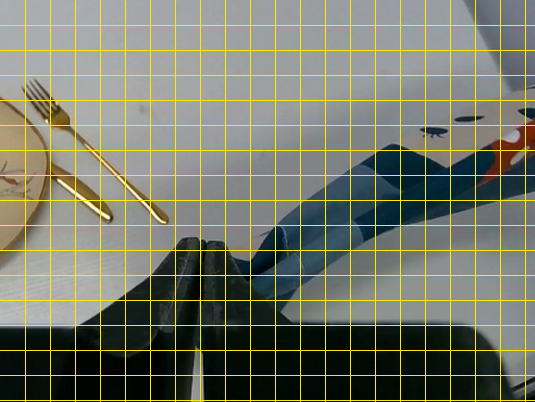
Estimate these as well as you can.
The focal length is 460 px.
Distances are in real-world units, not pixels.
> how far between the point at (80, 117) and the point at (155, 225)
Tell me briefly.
Roughly 14.8 centimetres in a straight line.
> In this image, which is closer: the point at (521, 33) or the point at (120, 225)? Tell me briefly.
The point at (120, 225) sits closer.
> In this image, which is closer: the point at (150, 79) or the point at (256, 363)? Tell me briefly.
The point at (256, 363), I think.
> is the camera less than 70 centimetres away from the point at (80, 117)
yes
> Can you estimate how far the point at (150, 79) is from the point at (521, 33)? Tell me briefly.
66.1 centimetres
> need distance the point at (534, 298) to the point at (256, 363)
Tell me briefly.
I'd say 74.2 centimetres.
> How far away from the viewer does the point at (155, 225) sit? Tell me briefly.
The camera is 48.6 centimetres from the point at (155, 225).
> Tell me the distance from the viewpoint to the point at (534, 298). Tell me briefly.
Looks like 66.5 centimetres.
